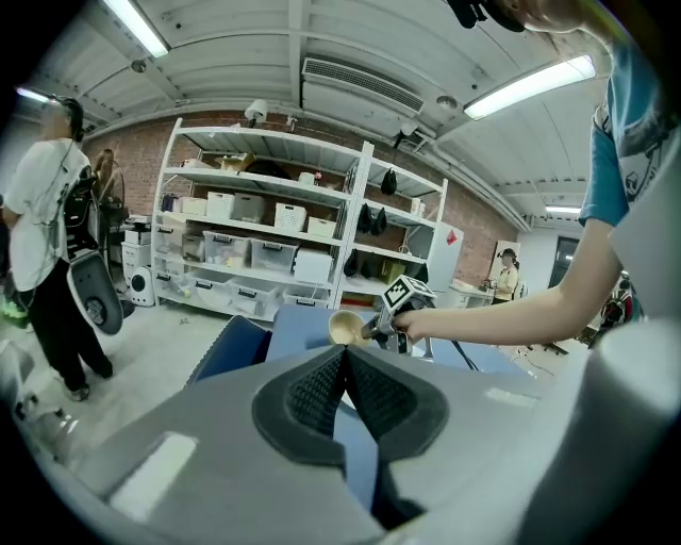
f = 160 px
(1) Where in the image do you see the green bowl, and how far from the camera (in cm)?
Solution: can't see any green bowl
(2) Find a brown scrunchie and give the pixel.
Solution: not in frame
(3) What's the camera's distance to the surface at (379, 299)? (Unit: cm)
Solution: 219 centimetres
(4) Can the camera see the round tan bowl right now?
Solution: yes
